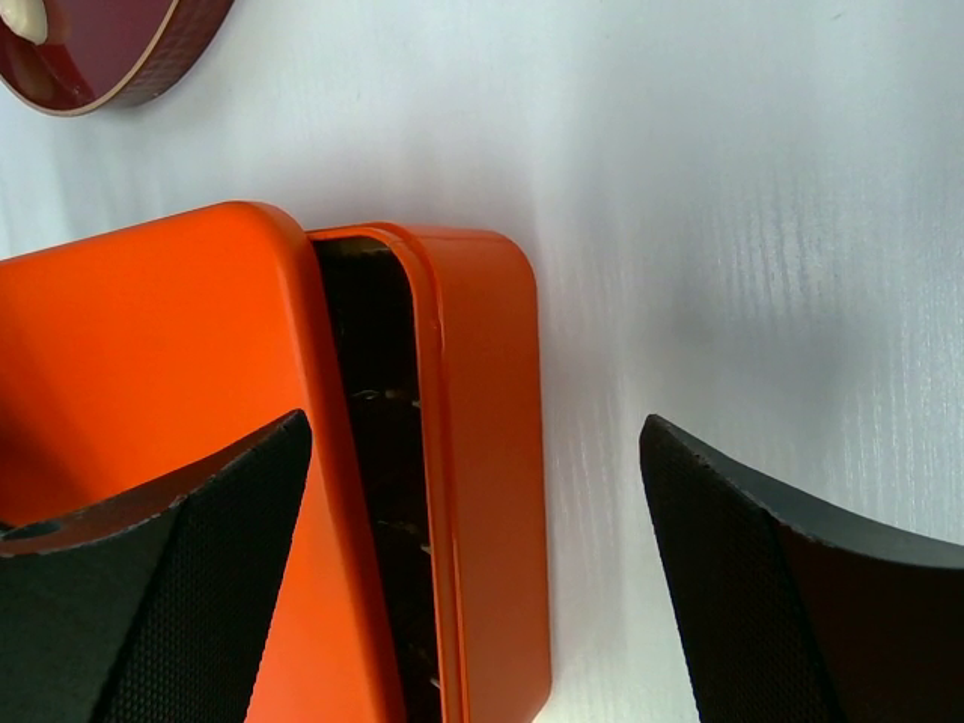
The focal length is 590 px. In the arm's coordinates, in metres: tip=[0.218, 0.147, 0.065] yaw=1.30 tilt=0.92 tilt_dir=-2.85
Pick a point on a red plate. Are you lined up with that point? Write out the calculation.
Red plate: at (112, 51)
Going straight down, the gripper lands at: (473, 432)
Error right in the picture ≈ -0.262 m
Error up in the picture ≈ 0.158 m
Picture right, in the arm's axes = (cos(yaw), sin(yaw)) = (cos(1.30), sin(1.30)) = (0.267, 0.964)
Picture up, in the arm's axes = (-sin(yaw), cos(yaw)) = (-0.964, 0.267)
Move = error right * picture right + error up * picture up = -0.262 * (0.267, 0.964) + 0.158 * (-0.964, 0.267) = (-0.222, -0.210) m
New position = tip + move = (0.218, 0.147) + (-0.222, -0.210) = (-0.004, -0.063) m
Distance to move = sqrt((-0.222)^2 + (-0.210)^2) = 0.306 m
Lined up (within 0.02 m)? 0.306 >= 0.02, so no
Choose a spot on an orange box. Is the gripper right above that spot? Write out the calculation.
Orange box: at (161, 338)
Going straight down, the gripper lands at: (473, 432)
Error right in the picture ≈ -0.097 m
Error up in the picture ≈ 0.020 m
Picture right, in the arm's axes = (cos(yaw), sin(yaw)) = (cos(1.30), sin(1.30)) = (0.267, 0.964)
Picture up, in the arm's axes = (-sin(yaw), cos(yaw)) = (-0.964, 0.267)
Move = error right * picture right + error up * picture up = -0.097 * (0.267, 0.964) + 0.020 * (-0.964, 0.267) = (-0.045, -0.088) m
New position = tip + move = (0.218, 0.147) + (-0.045, -0.088) = (0.173, 0.059) m
Distance to move = sqrt((-0.045)^2 + (-0.088)^2) = 0.099 m
Lined up (within 0.02 m)? 0.099 >= 0.02, so no
